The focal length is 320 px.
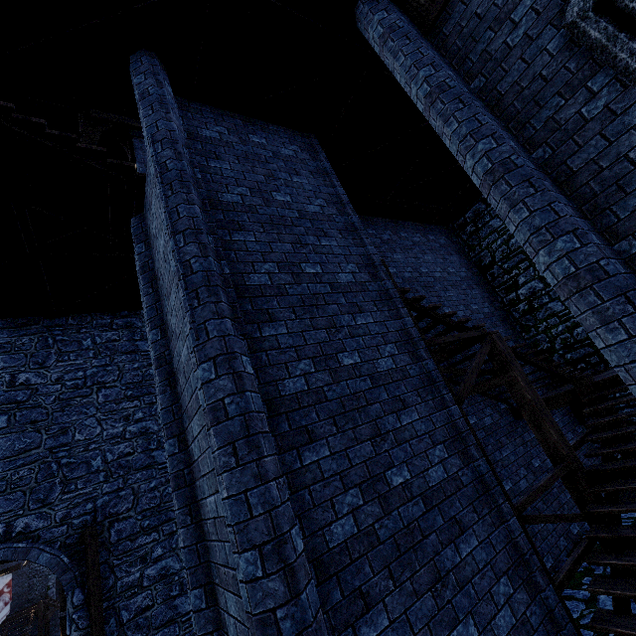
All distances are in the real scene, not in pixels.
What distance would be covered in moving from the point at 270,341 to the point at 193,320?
1.04 m

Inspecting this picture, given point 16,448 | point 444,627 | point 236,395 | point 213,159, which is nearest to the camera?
point 236,395

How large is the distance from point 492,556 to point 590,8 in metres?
6.19

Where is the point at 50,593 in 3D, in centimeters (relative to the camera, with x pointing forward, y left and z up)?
(2742, 2309, -2378)

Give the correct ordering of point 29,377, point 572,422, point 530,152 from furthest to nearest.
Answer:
point 572,422 → point 29,377 → point 530,152

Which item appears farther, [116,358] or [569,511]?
[116,358]

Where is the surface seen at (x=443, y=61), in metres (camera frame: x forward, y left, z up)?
(4.68, -1.85, 3.78)

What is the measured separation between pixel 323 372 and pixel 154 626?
26.2 ft

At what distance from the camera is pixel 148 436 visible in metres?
8.95

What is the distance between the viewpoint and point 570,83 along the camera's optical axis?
12.1 feet

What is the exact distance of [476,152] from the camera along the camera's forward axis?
12.5 feet

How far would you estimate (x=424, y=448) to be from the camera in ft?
13.4

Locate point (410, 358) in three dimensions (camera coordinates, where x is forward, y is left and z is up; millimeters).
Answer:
(4820, -1408, -610)

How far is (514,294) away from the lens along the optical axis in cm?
1110

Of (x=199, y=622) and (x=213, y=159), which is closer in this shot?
(x=199, y=622)

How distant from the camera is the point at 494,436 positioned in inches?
306

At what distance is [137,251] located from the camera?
15.9 ft

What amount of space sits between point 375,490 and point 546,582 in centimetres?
253

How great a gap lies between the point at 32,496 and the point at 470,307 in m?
12.7

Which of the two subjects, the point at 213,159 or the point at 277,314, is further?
the point at 213,159

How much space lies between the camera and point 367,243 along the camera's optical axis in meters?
5.78

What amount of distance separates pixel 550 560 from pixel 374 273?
23.2 feet

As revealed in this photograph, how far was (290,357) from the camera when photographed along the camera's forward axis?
3.84 m
